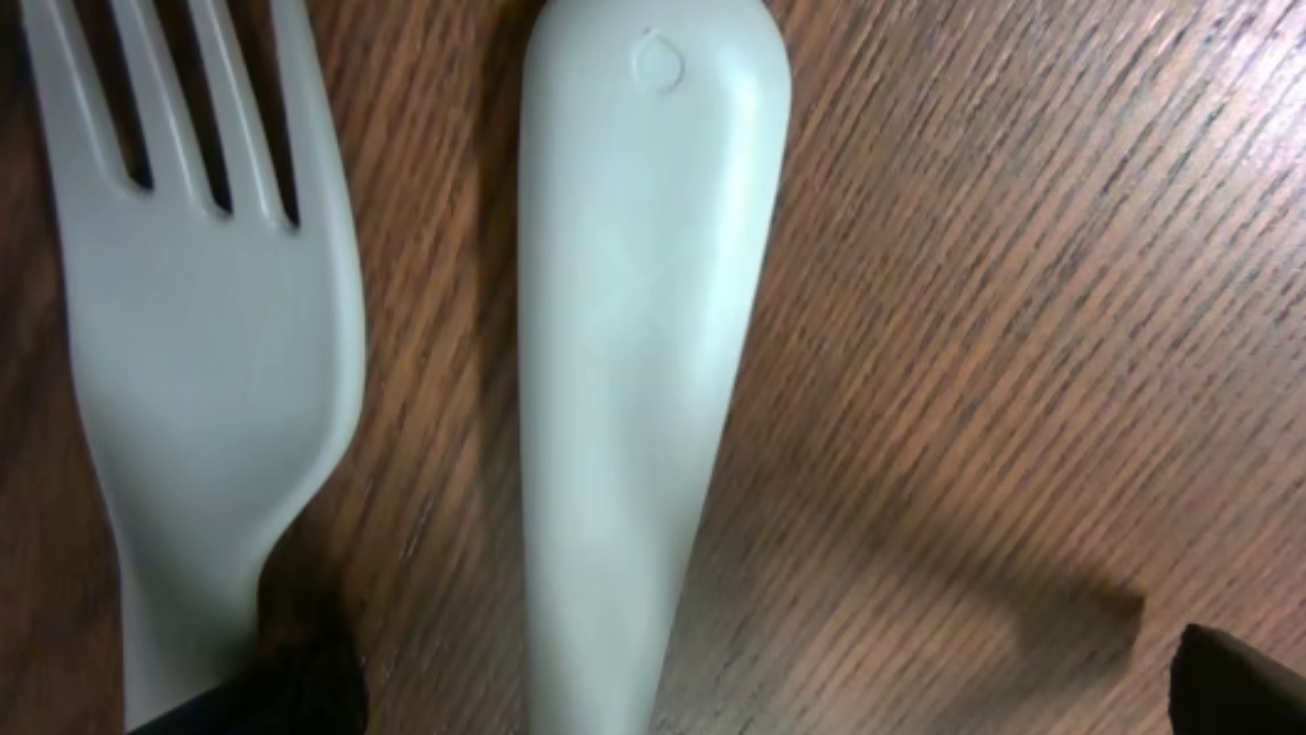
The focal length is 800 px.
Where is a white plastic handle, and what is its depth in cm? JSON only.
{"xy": [644, 361], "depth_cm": 7.1}
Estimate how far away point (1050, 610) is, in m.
0.099
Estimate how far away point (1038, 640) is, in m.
0.100
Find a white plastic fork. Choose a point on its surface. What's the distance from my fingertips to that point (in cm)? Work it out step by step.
Where the fingertips would meet: pixel (745, 676), depth ≈ 9.5 cm
White plastic fork: pixel (188, 312), depth ≈ 7.0 cm
Forward = object depth - fingertip depth = 7.0 - 9.5 = -2.5 cm
Right of the fingertips ≈ -4.9 cm
Down from the fingertips ≈ -4.1 cm
Distance = √(forward² + right² + down²) = √((-2.5)² + (-4.9)² + (-4.1)²) = 6.9 cm
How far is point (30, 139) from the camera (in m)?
0.069
